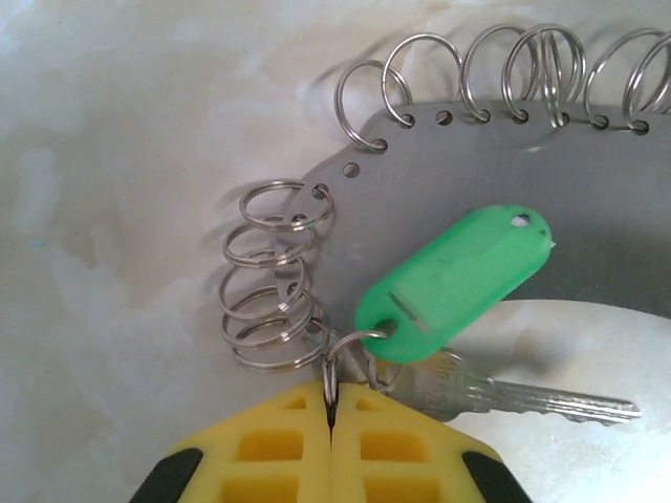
Query: width of the green plastic tag more than 40 mm?
Result: no
Query: Which way does the green plastic tag have to go in the picture to reach the key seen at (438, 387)? Up or down?
Result: down
